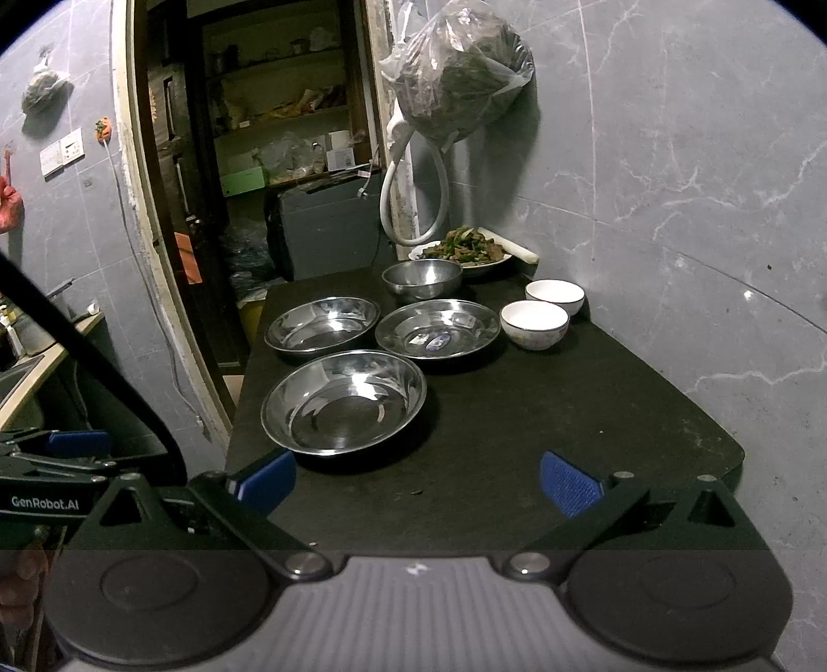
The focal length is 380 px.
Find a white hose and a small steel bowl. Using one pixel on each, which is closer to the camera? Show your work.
White hose: at (397, 152), depth ≈ 79.3 cm
Small steel bowl: at (320, 327), depth ≈ 56.3 cm
Depths: 56.3 < 79.3
Closer: small steel bowl
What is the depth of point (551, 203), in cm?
54.4
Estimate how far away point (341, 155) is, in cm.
191.8
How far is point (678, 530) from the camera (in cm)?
5.5
